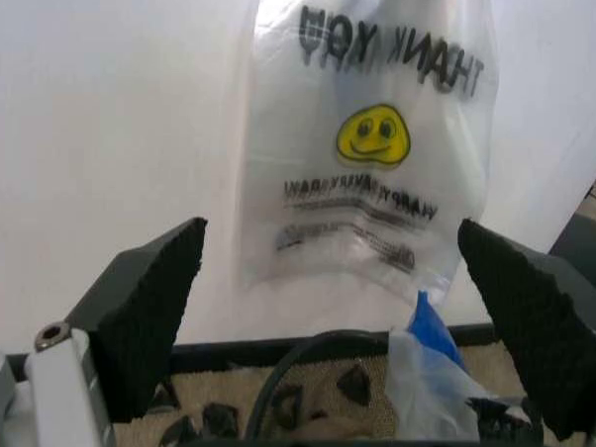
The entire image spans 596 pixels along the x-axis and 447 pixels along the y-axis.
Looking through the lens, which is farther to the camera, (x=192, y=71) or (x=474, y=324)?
(x=474, y=324)

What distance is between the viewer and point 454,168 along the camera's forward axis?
1.272 ft

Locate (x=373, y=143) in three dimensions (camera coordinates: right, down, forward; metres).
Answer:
(0.098, -0.076, 0.410)

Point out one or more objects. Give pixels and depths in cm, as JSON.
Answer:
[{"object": "blue-taped handle", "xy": [424, 330], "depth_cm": 34.2}]

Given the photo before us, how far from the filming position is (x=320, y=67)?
12.97 inches

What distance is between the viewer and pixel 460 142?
1.233 feet

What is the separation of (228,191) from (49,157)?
0.615ft

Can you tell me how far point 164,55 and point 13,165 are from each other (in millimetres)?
181

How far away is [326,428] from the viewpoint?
540 millimetres

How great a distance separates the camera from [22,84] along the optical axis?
30.5 cm

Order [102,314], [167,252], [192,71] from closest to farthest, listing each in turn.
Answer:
[102,314], [167,252], [192,71]

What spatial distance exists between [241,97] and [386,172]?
19.8cm

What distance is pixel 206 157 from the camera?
38.0 cm

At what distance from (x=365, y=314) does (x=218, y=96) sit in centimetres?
39.6

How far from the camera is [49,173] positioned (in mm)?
346

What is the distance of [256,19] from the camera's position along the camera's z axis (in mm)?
307

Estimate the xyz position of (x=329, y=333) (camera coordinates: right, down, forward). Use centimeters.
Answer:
(5.8, 15.2, 58.3)

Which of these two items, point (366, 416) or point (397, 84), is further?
point (366, 416)
